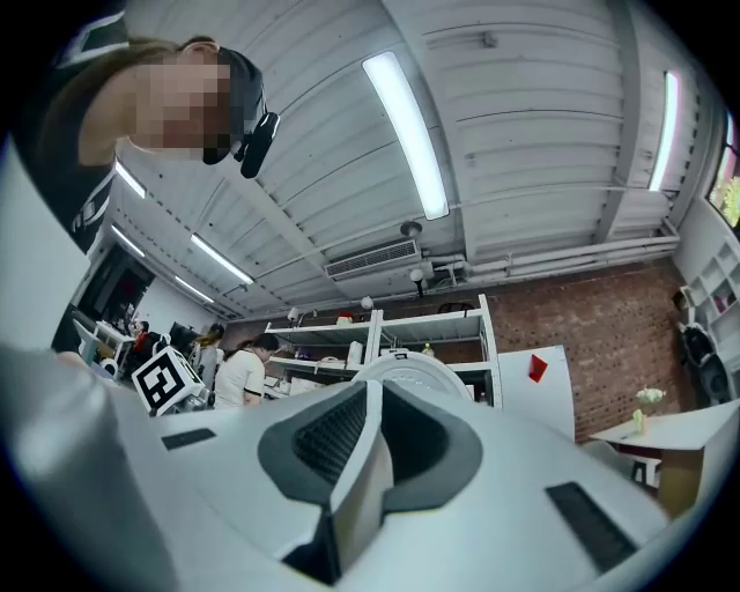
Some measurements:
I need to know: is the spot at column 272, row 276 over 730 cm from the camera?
No.
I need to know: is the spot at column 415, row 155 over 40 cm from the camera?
Yes.
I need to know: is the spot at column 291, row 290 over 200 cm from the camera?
Yes.
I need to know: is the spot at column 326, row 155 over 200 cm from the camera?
No.
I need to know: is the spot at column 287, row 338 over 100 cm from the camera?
Yes.
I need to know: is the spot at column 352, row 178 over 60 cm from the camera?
Yes.
